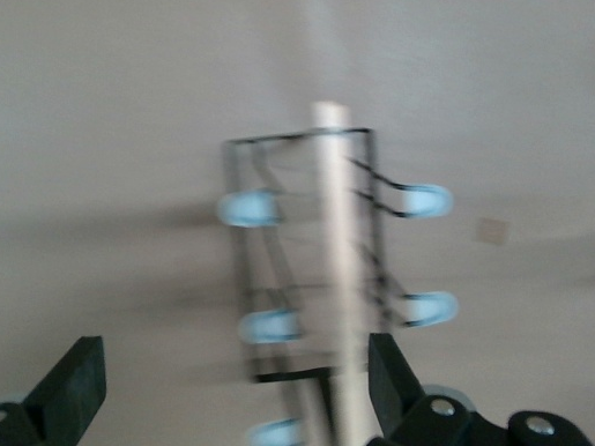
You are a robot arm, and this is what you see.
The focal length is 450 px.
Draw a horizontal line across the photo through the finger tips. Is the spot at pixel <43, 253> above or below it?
above

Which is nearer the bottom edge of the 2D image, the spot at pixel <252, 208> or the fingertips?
the fingertips

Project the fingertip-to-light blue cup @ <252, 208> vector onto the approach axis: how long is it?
around 25.3 cm

